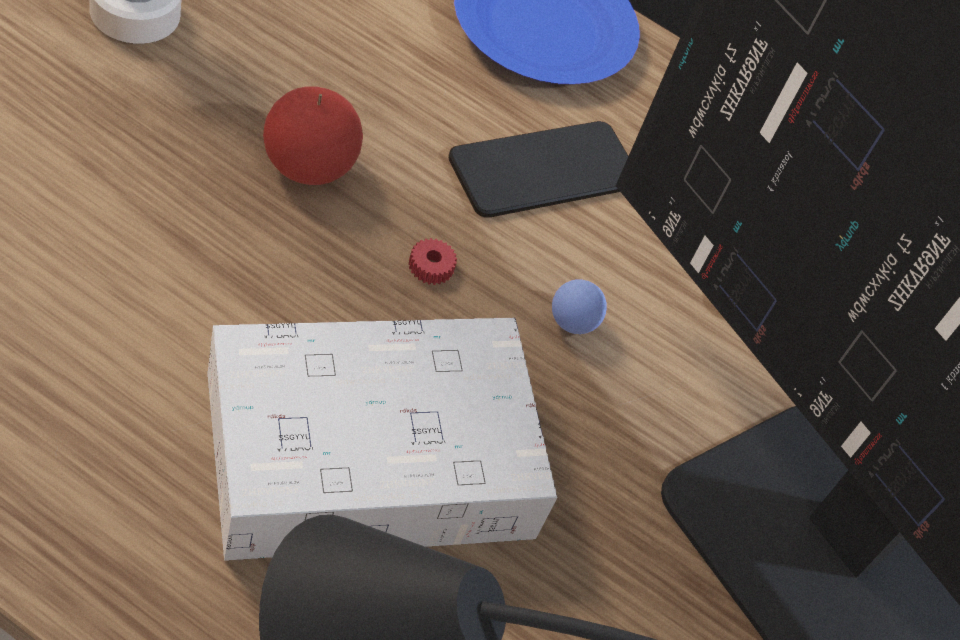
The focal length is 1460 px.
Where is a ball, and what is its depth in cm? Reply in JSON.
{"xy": [579, 306], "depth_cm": 112.3}
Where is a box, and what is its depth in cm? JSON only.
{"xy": [376, 431], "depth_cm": 99.0}
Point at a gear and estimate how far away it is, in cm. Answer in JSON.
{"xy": [429, 267], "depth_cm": 114.6}
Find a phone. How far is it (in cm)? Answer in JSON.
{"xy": [539, 168], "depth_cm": 124.0}
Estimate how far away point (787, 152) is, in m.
0.954
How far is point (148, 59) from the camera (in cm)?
122.9
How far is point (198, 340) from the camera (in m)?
1.077
